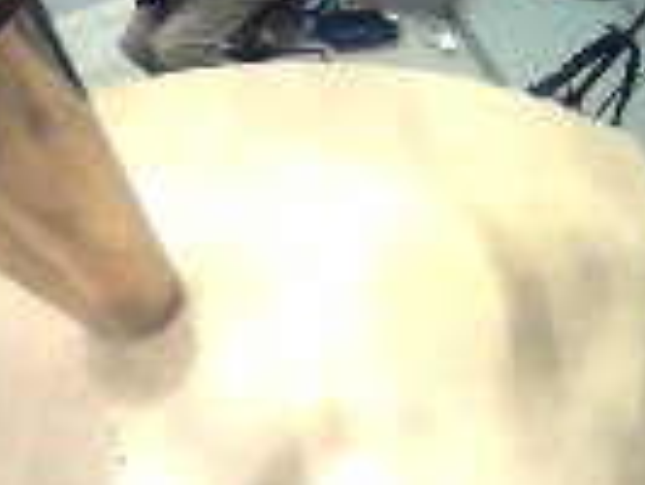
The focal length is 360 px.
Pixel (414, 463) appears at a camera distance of 28.9 centimeters.
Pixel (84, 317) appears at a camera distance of 24.5 centimeters.
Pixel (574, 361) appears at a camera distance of 37.8 centimeters.
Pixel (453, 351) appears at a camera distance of 35.2 centimeters.
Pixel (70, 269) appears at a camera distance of 19.4 centimeters.
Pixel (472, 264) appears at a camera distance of 41.0 centimeters.
